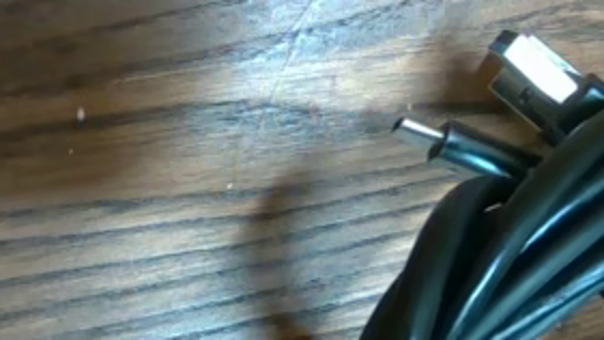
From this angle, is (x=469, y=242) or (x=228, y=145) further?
(x=228, y=145)

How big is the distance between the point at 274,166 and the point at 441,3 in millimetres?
41

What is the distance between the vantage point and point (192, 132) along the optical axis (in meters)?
0.12

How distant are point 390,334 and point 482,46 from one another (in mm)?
62

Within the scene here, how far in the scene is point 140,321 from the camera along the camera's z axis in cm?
12.6

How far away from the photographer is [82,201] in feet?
0.39

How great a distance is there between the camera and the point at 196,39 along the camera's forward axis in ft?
0.38

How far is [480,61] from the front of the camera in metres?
0.13

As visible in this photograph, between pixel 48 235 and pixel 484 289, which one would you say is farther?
pixel 48 235

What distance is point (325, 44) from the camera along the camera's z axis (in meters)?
0.12

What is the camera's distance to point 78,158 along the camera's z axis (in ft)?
0.38

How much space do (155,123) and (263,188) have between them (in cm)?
2.1

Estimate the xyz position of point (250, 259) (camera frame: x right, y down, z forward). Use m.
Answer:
(-0.009, 0.016, 0.127)

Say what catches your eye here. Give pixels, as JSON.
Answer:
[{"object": "cables", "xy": [592, 293]}]

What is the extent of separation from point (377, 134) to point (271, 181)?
0.02 metres

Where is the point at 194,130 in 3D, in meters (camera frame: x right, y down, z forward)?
(-0.017, -0.006, 0.118)

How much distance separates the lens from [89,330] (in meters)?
0.12
